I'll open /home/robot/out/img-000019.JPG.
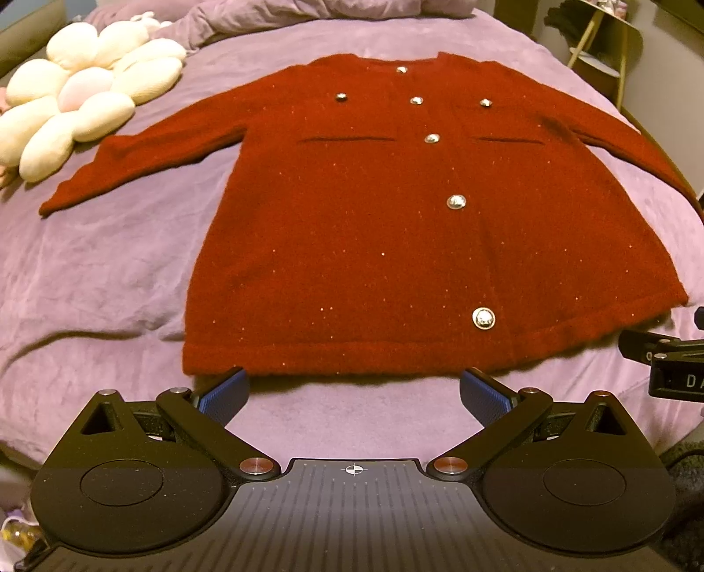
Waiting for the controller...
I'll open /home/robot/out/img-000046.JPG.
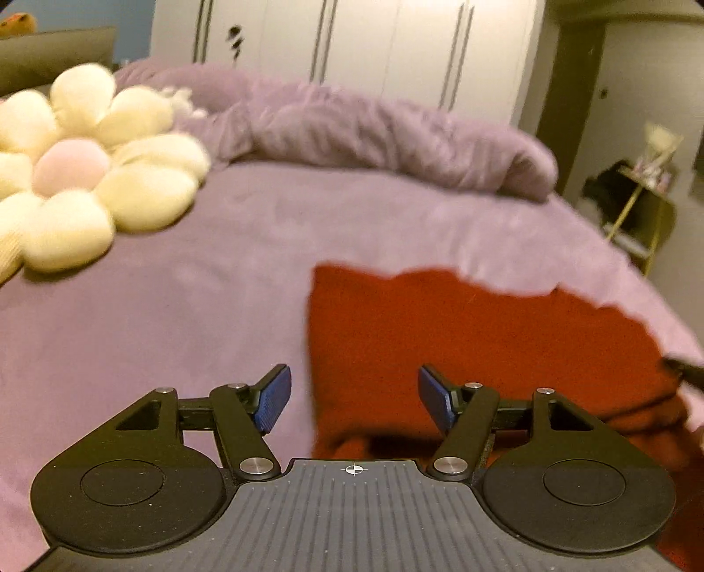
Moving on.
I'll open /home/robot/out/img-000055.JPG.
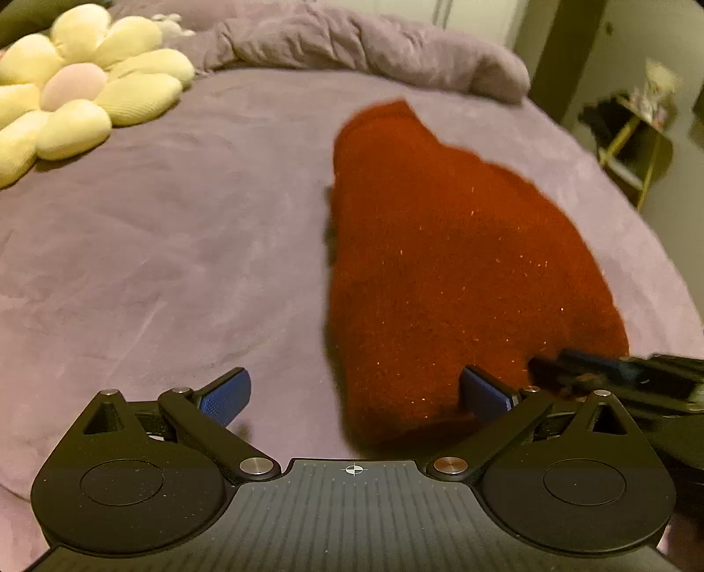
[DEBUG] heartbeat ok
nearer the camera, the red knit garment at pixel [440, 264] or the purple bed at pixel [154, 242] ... red knit garment
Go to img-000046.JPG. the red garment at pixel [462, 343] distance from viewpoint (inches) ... 11.8
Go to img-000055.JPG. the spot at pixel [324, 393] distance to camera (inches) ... 7.8
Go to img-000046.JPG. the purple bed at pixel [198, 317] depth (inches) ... 11.8
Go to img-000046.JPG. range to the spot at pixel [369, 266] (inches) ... 16.5
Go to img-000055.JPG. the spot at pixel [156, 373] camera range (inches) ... 7.3
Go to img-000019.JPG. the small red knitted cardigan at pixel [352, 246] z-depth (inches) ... 10.7
